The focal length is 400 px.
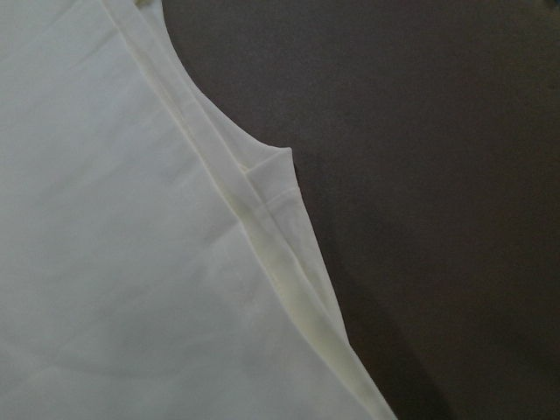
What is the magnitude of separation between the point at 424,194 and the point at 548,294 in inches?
2.53

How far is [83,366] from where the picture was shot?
189 millimetres

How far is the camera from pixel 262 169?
0.208 meters

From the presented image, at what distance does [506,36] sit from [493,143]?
0.066 metres

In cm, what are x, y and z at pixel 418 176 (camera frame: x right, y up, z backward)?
(6.6, 1.6, -19.5)

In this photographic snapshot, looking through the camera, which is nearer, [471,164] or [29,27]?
[471,164]

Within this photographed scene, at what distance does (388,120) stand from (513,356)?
0.396 feet

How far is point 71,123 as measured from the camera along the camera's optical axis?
0.246 metres

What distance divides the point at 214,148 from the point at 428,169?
111 mm

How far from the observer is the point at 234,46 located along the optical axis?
24.8cm

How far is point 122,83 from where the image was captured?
250 millimetres

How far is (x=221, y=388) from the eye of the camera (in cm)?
17.3

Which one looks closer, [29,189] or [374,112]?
[374,112]

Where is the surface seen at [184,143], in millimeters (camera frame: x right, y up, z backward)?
(-54, 36, -225)

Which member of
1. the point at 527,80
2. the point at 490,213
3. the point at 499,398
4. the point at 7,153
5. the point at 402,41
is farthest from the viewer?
the point at 7,153

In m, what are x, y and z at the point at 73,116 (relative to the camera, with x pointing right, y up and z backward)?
(-0.127, 0.056, -0.247)

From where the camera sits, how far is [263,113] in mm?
225

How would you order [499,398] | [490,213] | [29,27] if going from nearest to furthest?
[499,398] < [490,213] < [29,27]

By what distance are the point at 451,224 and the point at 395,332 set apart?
5.5cm

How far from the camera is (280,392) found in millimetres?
168

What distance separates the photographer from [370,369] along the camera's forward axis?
16.7 centimetres

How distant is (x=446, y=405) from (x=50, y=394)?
17.4 cm
